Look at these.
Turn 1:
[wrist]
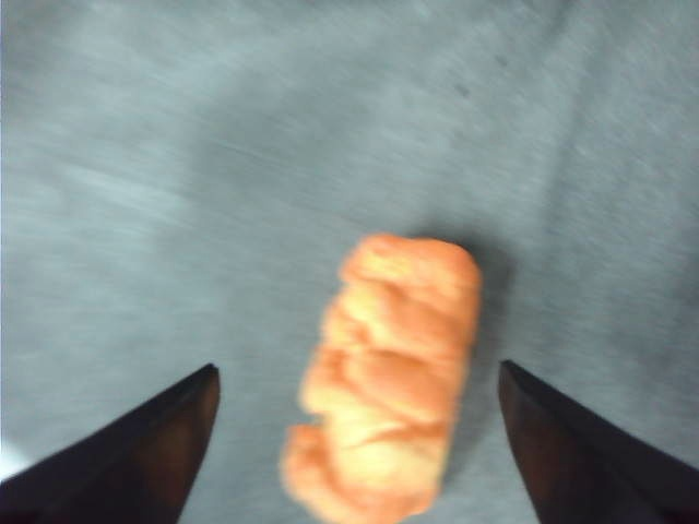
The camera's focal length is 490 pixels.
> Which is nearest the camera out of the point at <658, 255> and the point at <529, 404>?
It's the point at <529, 404>.
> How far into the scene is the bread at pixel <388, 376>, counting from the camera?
Close to 17.0 centimeters.
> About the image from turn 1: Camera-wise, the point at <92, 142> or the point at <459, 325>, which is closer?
That would be the point at <459, 325>.
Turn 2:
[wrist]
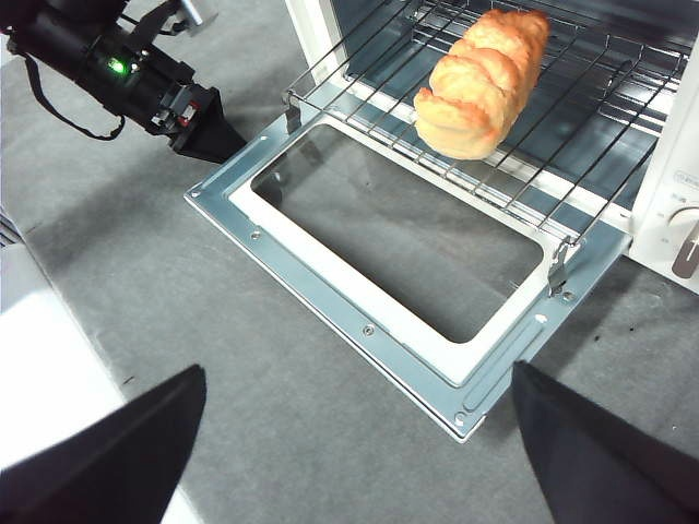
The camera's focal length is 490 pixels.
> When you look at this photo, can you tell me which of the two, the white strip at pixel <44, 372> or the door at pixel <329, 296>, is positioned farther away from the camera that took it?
The white strip is the farther one.
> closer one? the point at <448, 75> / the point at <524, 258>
The point at <448, 75> is the nearer one.
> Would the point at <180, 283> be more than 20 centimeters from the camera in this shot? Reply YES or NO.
YES
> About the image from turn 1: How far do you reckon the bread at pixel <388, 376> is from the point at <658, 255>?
Somewhere around 11.7 centimeters.
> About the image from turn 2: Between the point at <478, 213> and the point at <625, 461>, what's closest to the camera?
The closer one is the point at <625, 461>.
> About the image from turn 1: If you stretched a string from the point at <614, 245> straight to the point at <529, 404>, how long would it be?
About 12.3 centimeters.
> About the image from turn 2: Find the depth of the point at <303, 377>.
34.6 centimeters or so.
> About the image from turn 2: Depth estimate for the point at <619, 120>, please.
Depth: 36.7 centimeters.
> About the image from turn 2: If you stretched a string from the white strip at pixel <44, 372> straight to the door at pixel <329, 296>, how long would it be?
My estimate is 24.6 centimeters.
